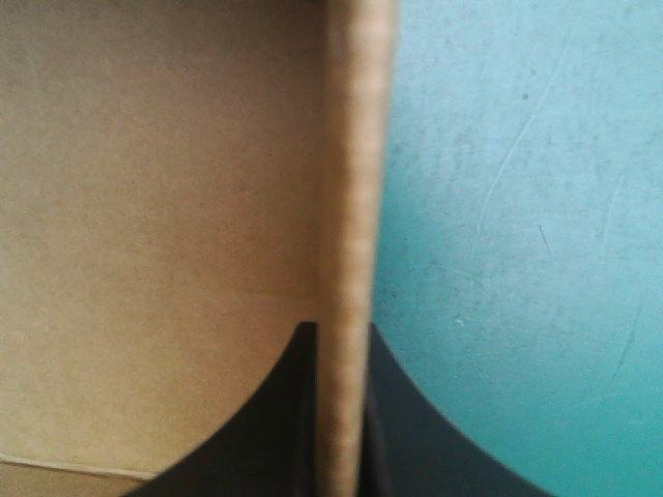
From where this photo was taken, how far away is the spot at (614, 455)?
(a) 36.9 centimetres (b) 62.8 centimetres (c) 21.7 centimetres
c
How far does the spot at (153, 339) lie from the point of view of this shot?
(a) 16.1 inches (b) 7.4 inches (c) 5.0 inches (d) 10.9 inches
b
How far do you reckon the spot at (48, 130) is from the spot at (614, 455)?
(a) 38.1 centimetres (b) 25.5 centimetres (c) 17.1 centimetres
b
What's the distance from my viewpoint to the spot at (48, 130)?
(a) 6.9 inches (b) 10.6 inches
a
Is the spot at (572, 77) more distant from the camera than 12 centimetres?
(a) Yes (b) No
a
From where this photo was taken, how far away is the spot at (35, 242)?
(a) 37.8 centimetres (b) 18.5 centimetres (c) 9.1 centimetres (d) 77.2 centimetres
b
